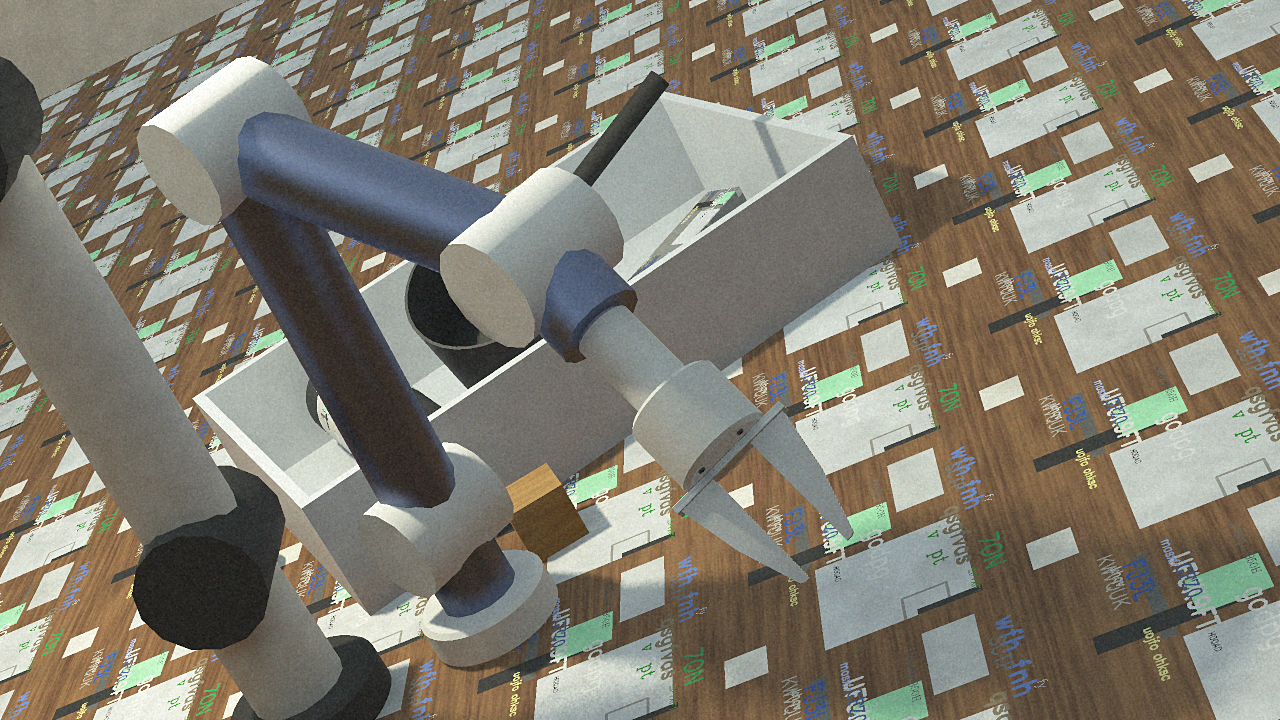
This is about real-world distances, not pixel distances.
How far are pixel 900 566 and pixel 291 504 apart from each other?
586 mm

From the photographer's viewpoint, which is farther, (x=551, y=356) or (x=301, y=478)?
(x=301, y=478)

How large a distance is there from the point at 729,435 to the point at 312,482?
0.884 metres

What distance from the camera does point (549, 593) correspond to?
1.641 m

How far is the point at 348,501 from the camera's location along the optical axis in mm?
1749

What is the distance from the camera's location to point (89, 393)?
1.493m

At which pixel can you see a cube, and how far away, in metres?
[544,513], 1.712 metres

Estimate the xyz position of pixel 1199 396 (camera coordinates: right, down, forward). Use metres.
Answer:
(0.404, 0.026, 1.489)

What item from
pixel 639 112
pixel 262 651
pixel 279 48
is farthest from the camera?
pixel 279 48

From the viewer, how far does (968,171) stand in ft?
6.562

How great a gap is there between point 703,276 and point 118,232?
167.5cm

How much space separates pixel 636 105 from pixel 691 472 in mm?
731

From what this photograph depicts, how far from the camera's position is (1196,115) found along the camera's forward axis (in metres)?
1.878

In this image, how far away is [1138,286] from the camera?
166.3cm

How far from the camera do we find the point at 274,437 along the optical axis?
211.8 cm

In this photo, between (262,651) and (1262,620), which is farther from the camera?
(262,651)

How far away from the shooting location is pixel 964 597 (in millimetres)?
1411

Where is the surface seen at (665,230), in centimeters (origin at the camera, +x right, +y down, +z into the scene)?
(2.7, -13.9, 221.7)
